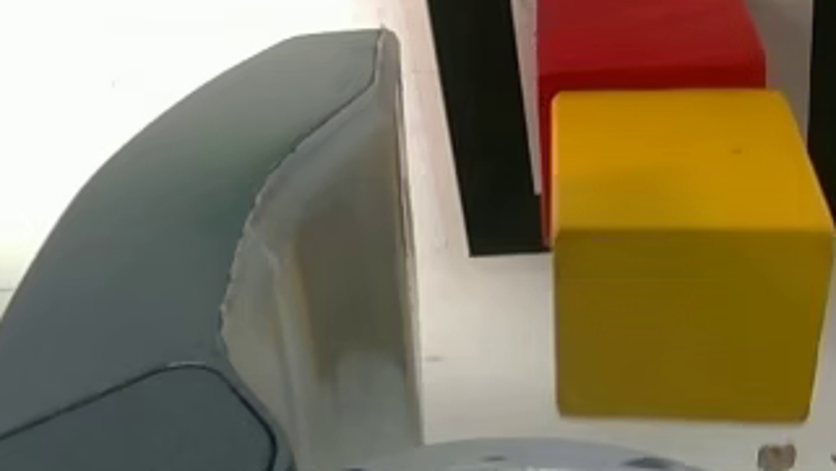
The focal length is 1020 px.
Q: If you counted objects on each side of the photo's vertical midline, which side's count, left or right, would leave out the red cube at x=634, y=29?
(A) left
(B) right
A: (A)
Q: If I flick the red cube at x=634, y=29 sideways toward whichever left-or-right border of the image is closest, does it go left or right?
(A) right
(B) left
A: (A)
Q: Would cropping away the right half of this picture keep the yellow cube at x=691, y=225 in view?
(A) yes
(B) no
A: (B)
